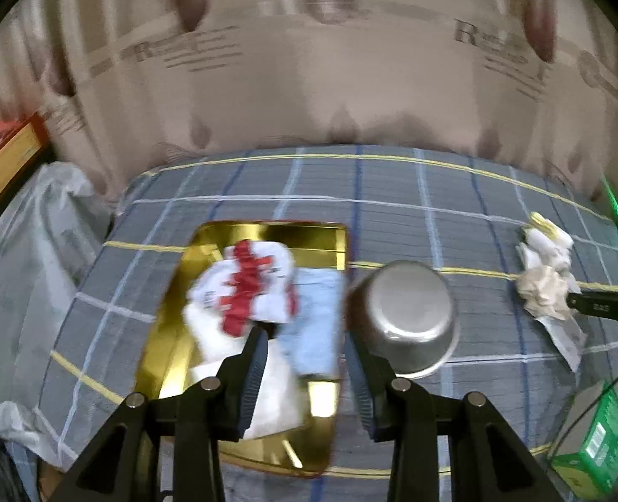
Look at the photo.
What's the distance from my viewpoint to the shiny gold rectangular tray located at column 171, row 311 in centimetres?
23.4 cm
What's the distance from my viewpoint to the beige leaf-patterned curtain located at column 310, row 80 in centimetres?
34.9 cm
What's the distance from my viewpoint to the upturned round steel bowl located at column 410, row 311 in centimetres?
20.7 cm
What's the distance from my viewpoint to the pale blue folded cloth located at column 315, row 320 in centimetres?
21.1 cm
What's the distance from my viewpoint to the spot at column 417, row 220 in centimetres?
33.1 cm
What's the distance from my viewpoint to the spot at column 284, row 456 in centimetres?
16.7 cm
